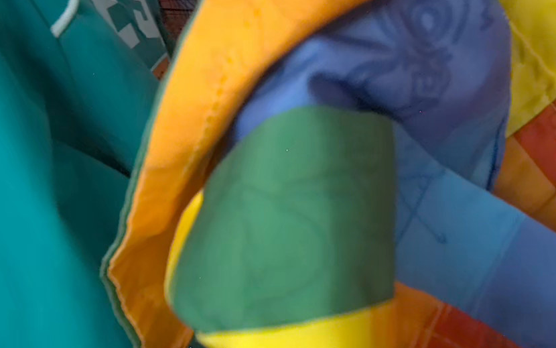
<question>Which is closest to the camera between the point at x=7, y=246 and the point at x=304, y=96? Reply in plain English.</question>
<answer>The point at x=304, y=96 is closer to the camera.</answer>
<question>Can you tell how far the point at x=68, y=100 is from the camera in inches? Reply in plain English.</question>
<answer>It's about 8.6 inches away.</answer>
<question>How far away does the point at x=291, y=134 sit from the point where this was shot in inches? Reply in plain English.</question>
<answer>Roughly 2.7 inches from the viewpoint.</answer>
